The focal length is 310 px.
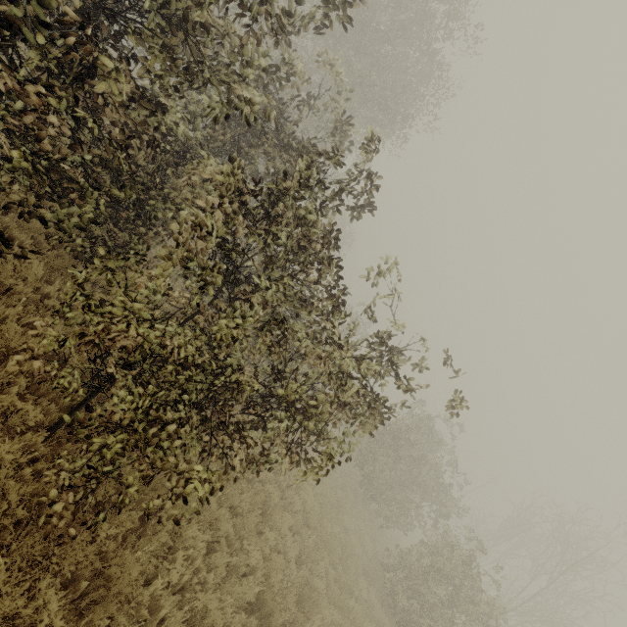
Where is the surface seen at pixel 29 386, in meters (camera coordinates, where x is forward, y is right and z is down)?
(4.96, -4.49, 1.16)

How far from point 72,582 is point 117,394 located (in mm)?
2791

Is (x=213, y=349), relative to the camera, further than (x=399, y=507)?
No

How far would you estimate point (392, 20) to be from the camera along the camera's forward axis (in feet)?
45.4

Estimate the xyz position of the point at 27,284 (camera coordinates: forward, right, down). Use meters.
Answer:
(5.73, -5.22, -0.53)

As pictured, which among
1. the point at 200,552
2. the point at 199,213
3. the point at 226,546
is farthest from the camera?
the point at 226,546

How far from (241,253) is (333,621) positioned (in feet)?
34.1

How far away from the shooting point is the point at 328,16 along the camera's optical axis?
4.56 meters

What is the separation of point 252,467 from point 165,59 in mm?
5507

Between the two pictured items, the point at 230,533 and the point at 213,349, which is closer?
the point at 213,349

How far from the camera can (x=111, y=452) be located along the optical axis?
3.65 meters

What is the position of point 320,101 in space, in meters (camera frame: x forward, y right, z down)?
(19.06, 0.45, -12.90)

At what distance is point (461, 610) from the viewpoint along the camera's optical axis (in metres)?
11.6

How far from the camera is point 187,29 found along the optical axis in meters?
3.81

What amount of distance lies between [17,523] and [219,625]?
11.0 ft

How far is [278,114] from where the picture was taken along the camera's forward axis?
24.2ft

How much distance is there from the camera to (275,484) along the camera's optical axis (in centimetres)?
990

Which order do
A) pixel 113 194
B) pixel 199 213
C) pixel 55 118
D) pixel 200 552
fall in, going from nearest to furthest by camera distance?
pixel 199 213, pixel 55 118, pixel 113 194, pixel 200 552

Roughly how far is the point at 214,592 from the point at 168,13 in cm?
916

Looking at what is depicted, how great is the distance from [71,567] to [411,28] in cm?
2080

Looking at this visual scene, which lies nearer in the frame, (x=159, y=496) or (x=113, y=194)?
(x=159, y=496)

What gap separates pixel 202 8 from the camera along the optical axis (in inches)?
141

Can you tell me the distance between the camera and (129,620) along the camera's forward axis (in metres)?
4.41
